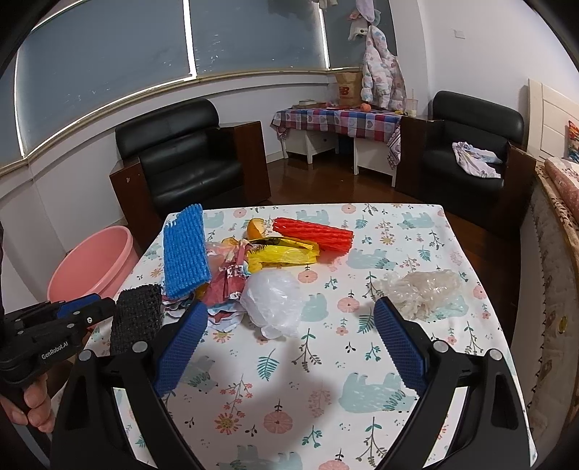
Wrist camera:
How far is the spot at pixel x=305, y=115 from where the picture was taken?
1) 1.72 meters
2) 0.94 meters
1
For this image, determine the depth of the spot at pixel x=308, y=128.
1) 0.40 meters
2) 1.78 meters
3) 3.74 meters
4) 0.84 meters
2
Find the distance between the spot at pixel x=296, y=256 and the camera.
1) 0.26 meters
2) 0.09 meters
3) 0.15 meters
1
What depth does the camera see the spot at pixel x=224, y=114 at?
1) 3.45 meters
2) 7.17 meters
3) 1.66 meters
3
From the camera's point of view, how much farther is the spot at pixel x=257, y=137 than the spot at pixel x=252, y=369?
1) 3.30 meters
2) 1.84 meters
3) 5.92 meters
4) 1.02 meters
4
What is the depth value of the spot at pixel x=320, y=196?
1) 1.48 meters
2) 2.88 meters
1
